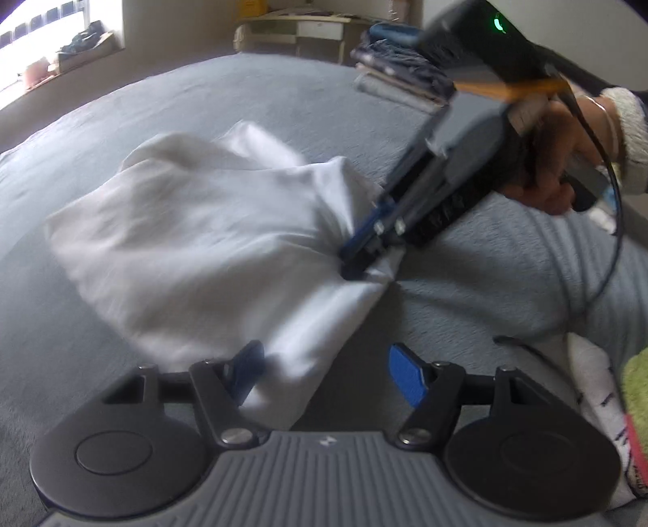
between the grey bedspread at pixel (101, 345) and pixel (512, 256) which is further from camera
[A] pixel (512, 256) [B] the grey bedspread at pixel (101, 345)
A
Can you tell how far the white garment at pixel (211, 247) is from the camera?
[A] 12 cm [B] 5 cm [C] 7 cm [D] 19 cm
D
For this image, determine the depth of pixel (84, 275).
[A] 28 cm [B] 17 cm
B
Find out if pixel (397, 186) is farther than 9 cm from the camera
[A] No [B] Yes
B
